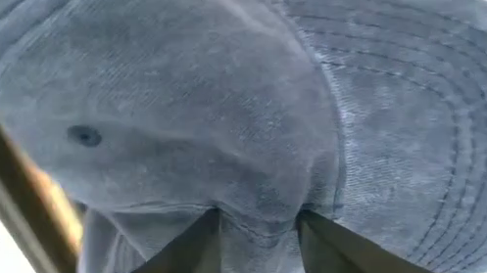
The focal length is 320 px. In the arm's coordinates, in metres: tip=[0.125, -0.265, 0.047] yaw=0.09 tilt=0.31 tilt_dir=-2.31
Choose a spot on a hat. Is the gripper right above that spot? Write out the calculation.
Hat: pixel (304, 121)
Where the gripper would land: (256, 219)
Error right in the picture ≈ 0.012 m
Error up in the picture ≈ 0.033 m
Picture right, in the arm's axes = (cos(yaw), sin(yaw)) = (cos(0.09), sin(0.09)) = (0.996, 0.090)
Picture up, in the arm's axes = (-sin(yaw), cos(yaw)) = (-0.090, 0.996)
Move = error right × picture right + error up × picture up = 0.012 × (0.996, 0.090) + 0.033 × (-0.090, 0.996) = (0.009, 0.034) m
Target = tip + move = (0.125, -0.265) + (0.009, 0.034) = (0.134, -0.231) m
Distance to move = √(0.009² + 0.034²) = 0.035 m
Lined up (within 0.02 m)? 0.035 ≥ 0.02, so no
